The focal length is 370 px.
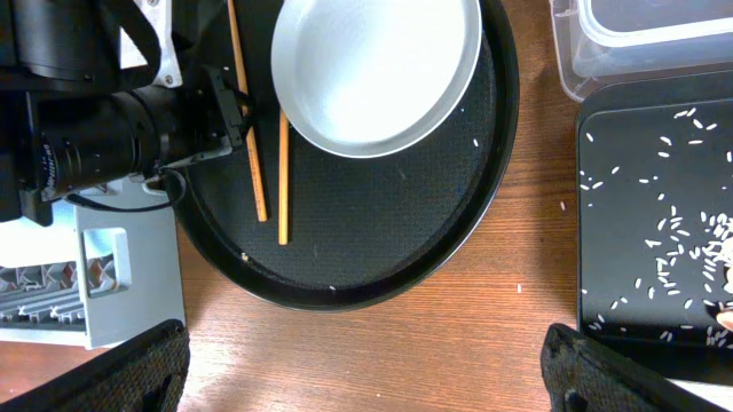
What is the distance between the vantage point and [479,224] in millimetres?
305

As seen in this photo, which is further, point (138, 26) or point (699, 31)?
point (138, 26)

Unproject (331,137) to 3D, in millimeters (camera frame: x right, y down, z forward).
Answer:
(-29, -61, 337)

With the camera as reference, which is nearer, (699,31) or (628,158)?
(699,31)

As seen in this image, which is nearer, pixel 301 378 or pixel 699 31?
pixel 699 31

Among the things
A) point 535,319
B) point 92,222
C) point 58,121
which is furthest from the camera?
point 92,222

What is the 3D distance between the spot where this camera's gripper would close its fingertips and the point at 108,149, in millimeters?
202

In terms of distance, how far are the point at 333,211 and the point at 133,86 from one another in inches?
7.31

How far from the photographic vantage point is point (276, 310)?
1.243 ft

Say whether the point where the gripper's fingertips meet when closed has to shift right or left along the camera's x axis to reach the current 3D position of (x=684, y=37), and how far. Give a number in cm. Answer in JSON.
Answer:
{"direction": "right", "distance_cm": 15.1}

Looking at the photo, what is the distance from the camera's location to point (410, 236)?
32.2cm

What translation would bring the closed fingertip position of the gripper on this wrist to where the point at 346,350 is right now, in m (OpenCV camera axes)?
(-0.016, 0.103, 0.257)

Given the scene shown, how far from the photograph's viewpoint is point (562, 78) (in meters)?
0.28

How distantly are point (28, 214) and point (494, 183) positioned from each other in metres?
0.29

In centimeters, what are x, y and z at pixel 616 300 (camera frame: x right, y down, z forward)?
(18.5, 7.0, 26.9)

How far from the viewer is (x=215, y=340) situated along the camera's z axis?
408mm

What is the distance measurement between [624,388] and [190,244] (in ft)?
1.40

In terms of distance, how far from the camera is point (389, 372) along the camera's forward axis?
33.7 centimetres

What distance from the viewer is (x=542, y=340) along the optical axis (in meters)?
0.29

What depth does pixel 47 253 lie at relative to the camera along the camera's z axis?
1.106ft

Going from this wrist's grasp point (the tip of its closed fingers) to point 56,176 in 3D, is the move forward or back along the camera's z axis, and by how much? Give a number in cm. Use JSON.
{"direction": "forward", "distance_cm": 9.8}

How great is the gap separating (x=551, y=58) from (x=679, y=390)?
27.9 cm

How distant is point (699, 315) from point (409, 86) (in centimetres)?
26.8

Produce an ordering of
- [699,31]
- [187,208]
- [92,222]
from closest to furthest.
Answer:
[699,31]
[92,222]
[187,208]

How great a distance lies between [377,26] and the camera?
0.33m

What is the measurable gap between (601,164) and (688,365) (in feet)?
0.47

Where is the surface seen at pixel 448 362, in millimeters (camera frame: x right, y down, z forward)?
(73, 135, 317)
